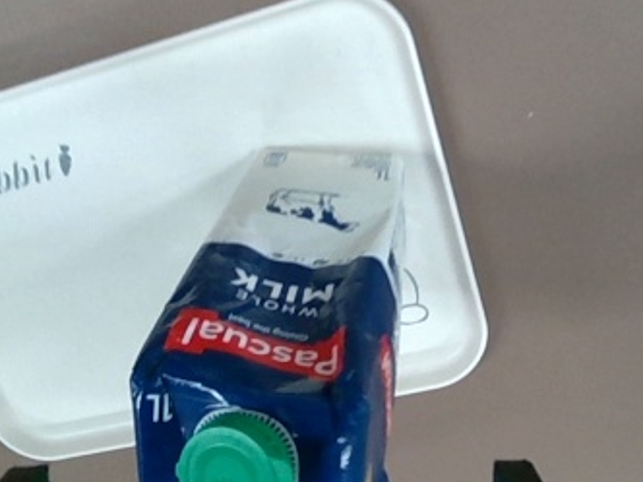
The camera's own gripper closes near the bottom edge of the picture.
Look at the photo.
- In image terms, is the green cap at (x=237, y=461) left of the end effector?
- yes
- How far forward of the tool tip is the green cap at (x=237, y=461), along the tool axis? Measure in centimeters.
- 3.3cm
